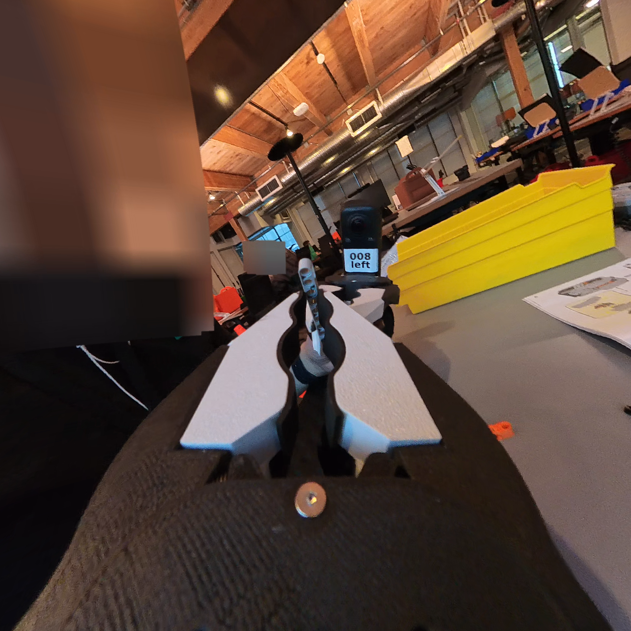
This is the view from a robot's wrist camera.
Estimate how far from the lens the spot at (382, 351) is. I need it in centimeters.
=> 9.2 cm
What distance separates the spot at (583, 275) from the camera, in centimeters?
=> 32.0 cm
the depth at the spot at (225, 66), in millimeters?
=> 2707 mm
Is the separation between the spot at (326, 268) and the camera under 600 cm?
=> yep
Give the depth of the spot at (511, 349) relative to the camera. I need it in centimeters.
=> 26.9 cm
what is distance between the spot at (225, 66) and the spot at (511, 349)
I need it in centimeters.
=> 372.2 cm
